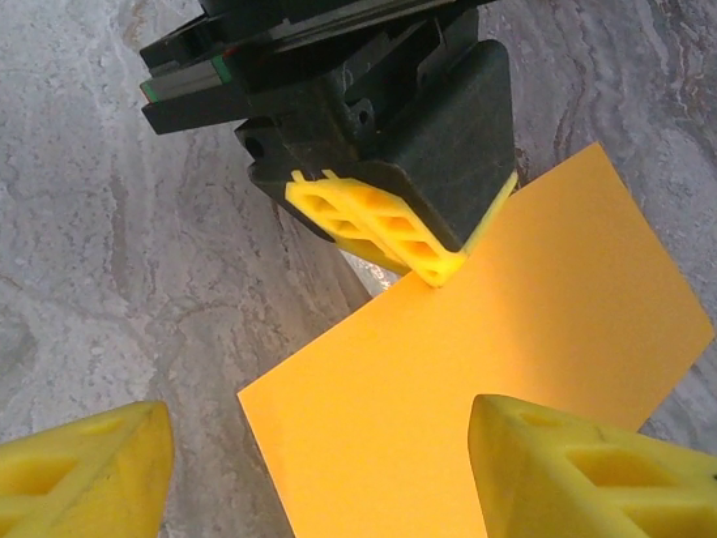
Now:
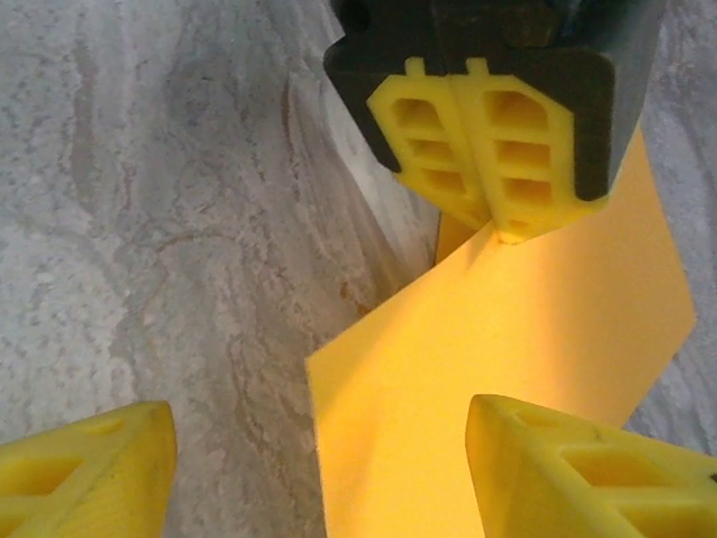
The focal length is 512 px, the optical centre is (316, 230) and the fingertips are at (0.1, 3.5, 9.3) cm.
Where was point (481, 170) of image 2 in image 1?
[381, 237]
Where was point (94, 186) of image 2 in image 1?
[128, 279]
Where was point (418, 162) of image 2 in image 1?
[344, 234]
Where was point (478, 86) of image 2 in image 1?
[339, 185]
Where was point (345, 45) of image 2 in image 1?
[256, 165]
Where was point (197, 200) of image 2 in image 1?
[206, 279]
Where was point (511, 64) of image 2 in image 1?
[346, 172]
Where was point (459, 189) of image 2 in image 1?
[379, 251]
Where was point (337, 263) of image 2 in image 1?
[325, 316]
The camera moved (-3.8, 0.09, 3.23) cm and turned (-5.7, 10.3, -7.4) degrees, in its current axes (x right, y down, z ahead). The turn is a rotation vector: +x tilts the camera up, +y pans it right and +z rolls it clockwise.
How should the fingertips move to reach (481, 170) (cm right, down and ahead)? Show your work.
Match in image 1: (381, 237)
Lens distortion: small
Without the rotation = (381, 237) rotated by (5.7, -10.3, 7.4) degrees = (291, 188)
Shift in x = 291 - 481 = -190 px
Pixels from centre = 291 - 316 = -25 px
Depth = (focal length * move right - pixels from centre * move ahead) / shift = (512 * (-3.8) - (-25) * 3.23) / (-190) = (-1945.6 - (-80.75)) / (-190) = -1864.85 / (-190) = 9.8 cm
Right of the camera = (x - centre x) * depth / focal length = (481 - 316) * 9.8 / 512 = 3.2 cm
Down from the camera = (y - centre y) * depth / focal length = (170 - 230) * 9.8 / 512 = -1.1 cm
Offset = (right, down, depth) - fingertips = (3.2, -1.1, 9.8) - (0.1, 3.5, 9.3) = (3.1, -4.6, 0.5) cm
Would the fingertips close on that exact spot? no
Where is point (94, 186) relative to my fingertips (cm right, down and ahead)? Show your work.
Match in image 1: (128, 279)
Lens distortion: small
Without the rotation = (128, 279) rotated by (5.7, -10.3, 7.4) degrees = (14, 197)
Shift in x = 14 - 94 = -80 px
Pixels from centre = 14 - 316 = -302 px
Depth = (focal length * move right - pixels from centre * move ahead) / shift = (512 * (-3.8) - (-302) * 3.23) / (-80) = (-1945.6 - (-975.46)) / (-80) = -970.14 / (-80) = 12.1 cm
Right of the camera = (x - centre x) * depth / focal length = (94 - 316) * 12.1 / 512 = -5.2 cm
Down from the camera = (y - centre y) * depth / focal length = (186 - 230) * 12.1 / 512 = -1.0 cm
Offset = (right, down, depth) - fingertips = (-5.2, -1.0, 12.1) - (0.1, 3.5, 9.3) = (-5.3, -4.5, 2.8) cm
Would the fingertips close on that exact spot? no
